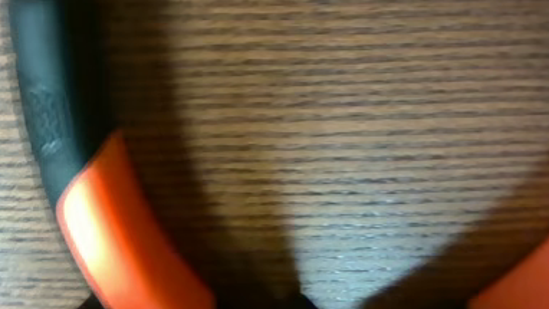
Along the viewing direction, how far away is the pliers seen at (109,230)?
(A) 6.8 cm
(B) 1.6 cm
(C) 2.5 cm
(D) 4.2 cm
A

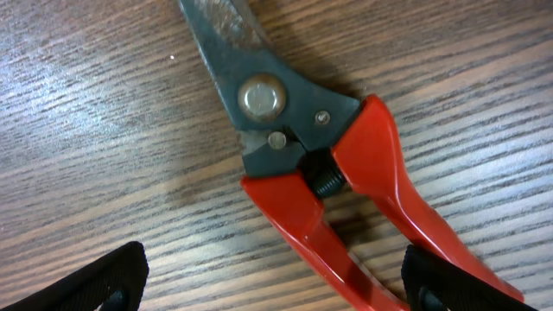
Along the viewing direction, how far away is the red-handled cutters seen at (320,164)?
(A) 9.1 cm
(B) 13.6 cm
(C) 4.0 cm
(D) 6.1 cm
A

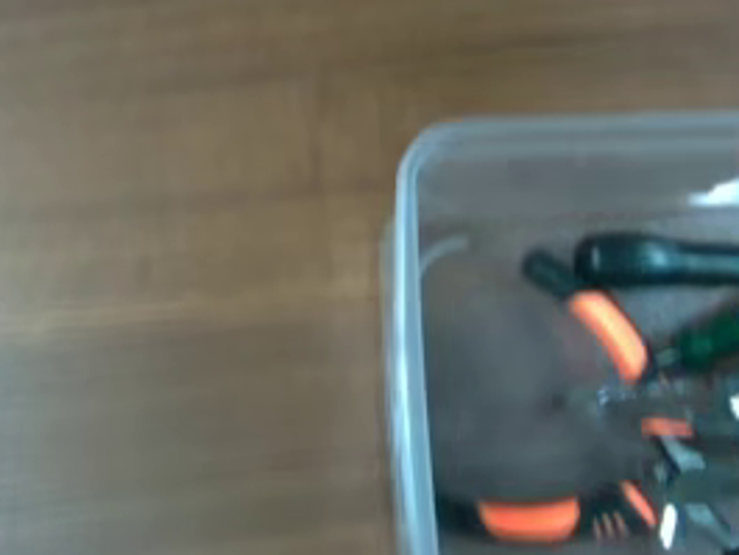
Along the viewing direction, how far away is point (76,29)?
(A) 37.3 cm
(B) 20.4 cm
A

